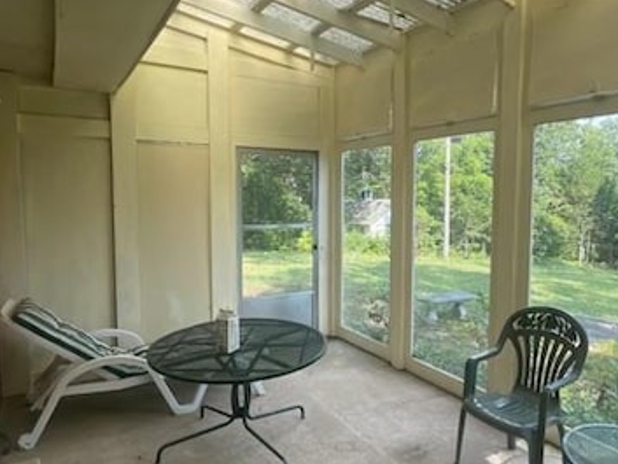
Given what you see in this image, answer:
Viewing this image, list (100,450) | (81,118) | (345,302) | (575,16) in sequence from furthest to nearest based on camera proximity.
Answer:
(345,302) → (81,118) → (100,450) → (575,16)

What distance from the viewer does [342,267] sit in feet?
15.8

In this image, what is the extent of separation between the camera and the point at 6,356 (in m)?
3.83

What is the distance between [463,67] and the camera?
3178 millimetres

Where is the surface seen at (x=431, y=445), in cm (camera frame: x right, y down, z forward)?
(72, 123, 275)

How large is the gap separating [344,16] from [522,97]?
142 centimetres

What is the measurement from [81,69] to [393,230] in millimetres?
2445

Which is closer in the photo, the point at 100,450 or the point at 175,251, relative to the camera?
the point at 100,450

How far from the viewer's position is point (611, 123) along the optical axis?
2.37 meters

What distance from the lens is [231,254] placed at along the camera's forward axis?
14.6 feet

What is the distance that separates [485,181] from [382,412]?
66.3 inches

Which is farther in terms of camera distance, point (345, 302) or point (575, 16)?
point (345, 302)

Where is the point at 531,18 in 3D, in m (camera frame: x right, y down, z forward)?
(1.30, -1.24, 2.70)

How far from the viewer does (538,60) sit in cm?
266

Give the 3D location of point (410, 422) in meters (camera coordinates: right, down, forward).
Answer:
(0.66, 1.21, 3.04)

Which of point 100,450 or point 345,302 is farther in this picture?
point 345,302

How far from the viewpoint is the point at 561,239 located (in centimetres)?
267

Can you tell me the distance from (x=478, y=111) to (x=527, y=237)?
0.89 m

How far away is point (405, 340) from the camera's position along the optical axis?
393cm

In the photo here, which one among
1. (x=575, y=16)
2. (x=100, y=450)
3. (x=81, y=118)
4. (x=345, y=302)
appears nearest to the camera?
(x=575, y=16)

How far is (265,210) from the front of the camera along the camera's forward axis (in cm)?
459

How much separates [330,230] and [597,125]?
2.80 metres

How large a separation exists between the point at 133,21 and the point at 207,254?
2392mm
